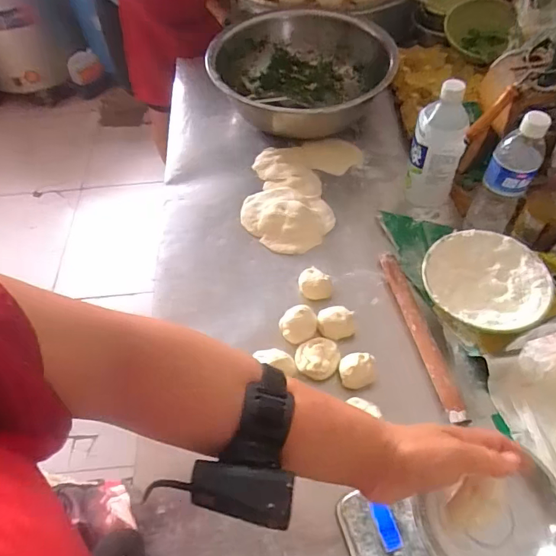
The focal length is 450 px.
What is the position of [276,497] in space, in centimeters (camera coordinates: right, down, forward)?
(-0.1, 14.3, 29.6)

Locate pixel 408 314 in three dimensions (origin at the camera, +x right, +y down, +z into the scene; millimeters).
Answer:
(194, 53, 662)

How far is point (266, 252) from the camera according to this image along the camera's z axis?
0.764 m

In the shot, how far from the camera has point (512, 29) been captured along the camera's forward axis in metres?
0.878

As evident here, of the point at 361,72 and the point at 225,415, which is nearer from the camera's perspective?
the point at 225,415

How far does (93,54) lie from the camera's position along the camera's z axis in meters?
2.343

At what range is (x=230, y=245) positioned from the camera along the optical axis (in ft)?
2.537

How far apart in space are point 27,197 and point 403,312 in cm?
209.5

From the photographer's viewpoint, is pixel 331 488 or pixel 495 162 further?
pixel 495 162

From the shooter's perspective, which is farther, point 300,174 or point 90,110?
point 90,110

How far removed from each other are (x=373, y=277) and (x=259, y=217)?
22.8 centimetres

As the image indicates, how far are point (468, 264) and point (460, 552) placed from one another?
381mm

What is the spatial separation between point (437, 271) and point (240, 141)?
20.44 inches

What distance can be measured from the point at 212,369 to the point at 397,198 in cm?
61.9

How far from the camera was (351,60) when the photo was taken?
100.6 centimetres

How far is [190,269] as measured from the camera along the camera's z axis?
2.430 feet

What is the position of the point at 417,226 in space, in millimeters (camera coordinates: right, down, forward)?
(240, -88, 760)

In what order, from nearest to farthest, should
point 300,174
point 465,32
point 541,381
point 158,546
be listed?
point 158,546, point 541,381, point 300,174, point 465,32

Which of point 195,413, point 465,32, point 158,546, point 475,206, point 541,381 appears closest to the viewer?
point 195,413

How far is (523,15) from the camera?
83.4 cm

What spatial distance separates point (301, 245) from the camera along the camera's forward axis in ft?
2.495

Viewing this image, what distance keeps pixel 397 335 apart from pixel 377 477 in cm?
34.3

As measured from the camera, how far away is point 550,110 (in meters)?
0.685
